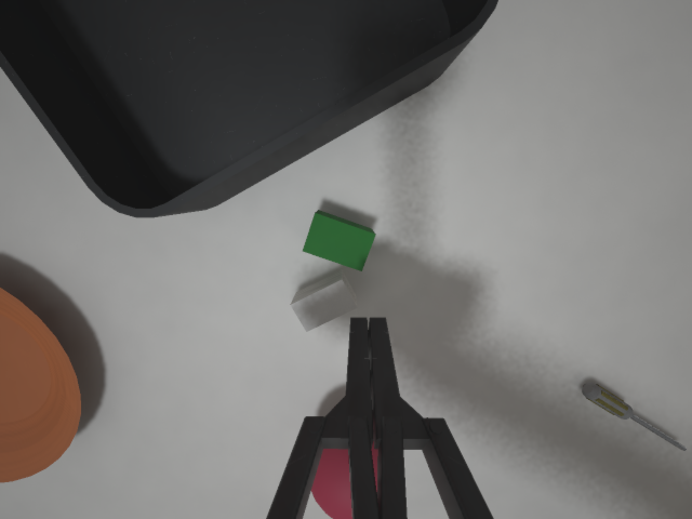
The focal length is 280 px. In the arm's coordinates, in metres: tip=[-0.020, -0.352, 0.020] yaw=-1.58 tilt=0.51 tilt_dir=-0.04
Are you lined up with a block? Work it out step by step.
Block: pixel (338, 240)
Where the gripper would land: (358, 276)
Gap right in the picture ~ -0.014 m
Gap up in the picture ~ 0.032 m
Picture right, in the arm's axes = (cos(yaw), sin(yaw)) = (cos(-1.58), sin(-1.58)) = (-0.009, -1.000)
Picture up, in the arm's axes = (-sin(yaw), cos(yaw)) = (1.000, -0.009)
Move = gap right * picture right + gap up * picture up = -0.014 * (-0.009, -1.000) + 0.032 * (1.000, -0.009) = (0.032, 0.014) m
New position = tip + move = (-0.020, -0.352) + (0.032, 0.014) = (0.012, -0.338) m
Length of the move = sqrt(0.032**2 + 0.014**2) = 0.035 m
Lined up (within 0.02 m)? 0.035 >= 0.02, so no
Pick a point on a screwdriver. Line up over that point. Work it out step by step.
Screwdriver: pixel (620, 409)
Where the gripper would land: (358, 276)
Gap right in the picture ~ 0.208 m
Gap up in the picture ~ -0.105 m
Picture right, in the arm's axes = (cos(yaw), sin(yaw)) = (cos(-1.58), sin(-1.58)) = (-0.009, -1.000)
Picture up, in the arm's axes = (-sin(yaw), cos(yaw)) = (1.000, -0.009)
Move = gap right * picture right + gap up * picture up = 0.208 * (-0.009, -1.000) + (-0.105) * (1.000, -0.009) = (-0.107, -0.207) m
New position = tip + move = (-0.020, -0.352) + (-0.107, -0.207) = (-0.127, -0.559) m
Length of the move = sqrt((-0.107)**2 + (-0.207)**2) = 0.233 m
Already lined up (within 0.02 m)? 0.233 >= 0.02, so no
